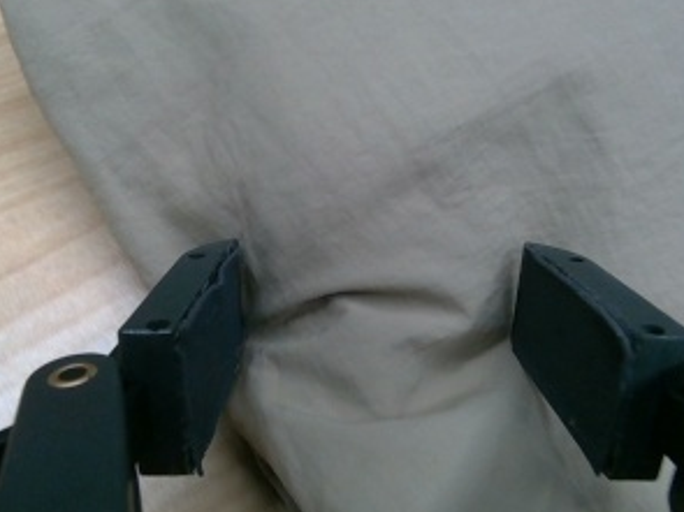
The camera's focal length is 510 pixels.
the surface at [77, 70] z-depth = 9.9 cm.
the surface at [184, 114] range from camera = 10.0 cm.
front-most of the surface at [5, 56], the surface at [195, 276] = The surface at [195, 276].
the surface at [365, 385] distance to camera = 9.0 cm.
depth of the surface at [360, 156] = 10.0 cm.
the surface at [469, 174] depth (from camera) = 10.8 cm.
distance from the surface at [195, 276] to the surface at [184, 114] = 3.9 cm.
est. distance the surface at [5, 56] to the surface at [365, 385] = 14.3 cm.
